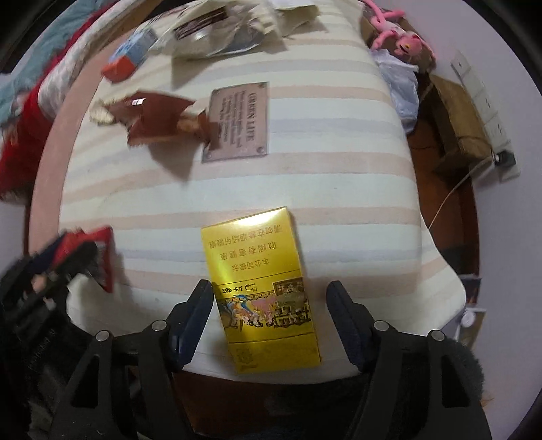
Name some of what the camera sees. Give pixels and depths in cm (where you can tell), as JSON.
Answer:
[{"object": "yellow cigarette box", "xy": [261, 288], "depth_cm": 12.0}, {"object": "metal plaque", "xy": [239, 122], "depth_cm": 14.2}, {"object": "pink toy", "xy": [396, 37]}, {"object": "power strip", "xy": [484, 112]}]

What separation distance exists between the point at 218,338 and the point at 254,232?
3.14 inches

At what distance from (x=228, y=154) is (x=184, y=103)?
0.05 meters

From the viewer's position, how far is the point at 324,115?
0.437 feet

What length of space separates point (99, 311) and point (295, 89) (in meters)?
0.27

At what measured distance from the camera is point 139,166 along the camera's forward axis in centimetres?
15.1

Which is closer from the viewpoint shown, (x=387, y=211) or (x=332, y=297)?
(x=332, y=297)

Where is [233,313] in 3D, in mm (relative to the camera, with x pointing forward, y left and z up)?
(123, 22, -52)

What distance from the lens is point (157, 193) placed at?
14.5 centimetres

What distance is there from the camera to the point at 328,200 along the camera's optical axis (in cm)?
12.8

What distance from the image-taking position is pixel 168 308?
0.14 meters

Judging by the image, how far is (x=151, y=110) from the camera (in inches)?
4.33

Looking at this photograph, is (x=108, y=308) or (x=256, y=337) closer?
(x=256, y=337)

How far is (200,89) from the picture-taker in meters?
0.15

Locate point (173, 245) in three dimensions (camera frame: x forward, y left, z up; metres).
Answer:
(0.139, 0.068, -0.011)

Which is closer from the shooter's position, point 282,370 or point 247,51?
point 282,370

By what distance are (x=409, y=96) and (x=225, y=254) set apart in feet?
2.39

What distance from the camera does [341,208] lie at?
0.13 meters
